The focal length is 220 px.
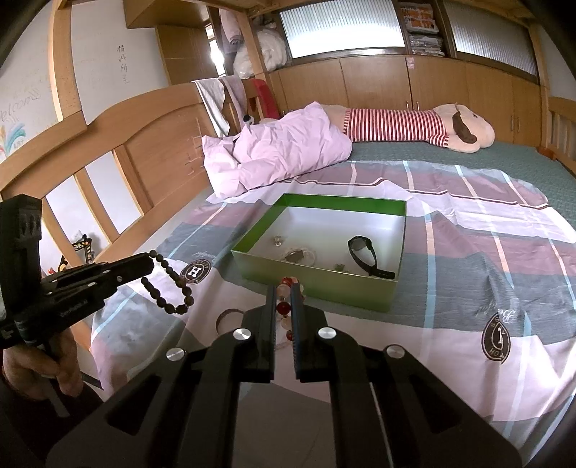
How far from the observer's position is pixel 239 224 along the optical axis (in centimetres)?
56.0

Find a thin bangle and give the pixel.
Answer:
(226,317)

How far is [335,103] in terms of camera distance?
1122 mm

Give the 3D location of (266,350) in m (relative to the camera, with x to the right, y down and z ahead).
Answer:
(-0.006, 0.039, 0.067)

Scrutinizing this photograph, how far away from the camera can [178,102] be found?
0.626m

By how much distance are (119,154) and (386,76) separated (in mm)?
1297

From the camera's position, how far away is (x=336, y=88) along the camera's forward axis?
105.9 centimetres

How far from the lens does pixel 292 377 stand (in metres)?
0.245

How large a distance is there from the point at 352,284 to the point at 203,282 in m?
0.301

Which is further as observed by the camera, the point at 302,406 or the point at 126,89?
the point at 126,89

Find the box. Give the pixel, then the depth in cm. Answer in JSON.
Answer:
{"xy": [316, 284], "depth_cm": 32.1}

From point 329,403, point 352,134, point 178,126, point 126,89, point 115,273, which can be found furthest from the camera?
point 126,89

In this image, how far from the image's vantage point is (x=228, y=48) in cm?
107.8

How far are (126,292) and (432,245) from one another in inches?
28.00

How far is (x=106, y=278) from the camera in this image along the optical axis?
134mm

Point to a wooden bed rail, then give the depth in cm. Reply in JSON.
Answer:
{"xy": [118, 151], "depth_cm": 46.9}

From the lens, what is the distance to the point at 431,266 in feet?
1.064

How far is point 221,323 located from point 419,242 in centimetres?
39.7

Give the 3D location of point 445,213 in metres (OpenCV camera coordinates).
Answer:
(0.378, -0.049, 0.418)

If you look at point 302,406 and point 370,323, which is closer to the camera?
point 302,406
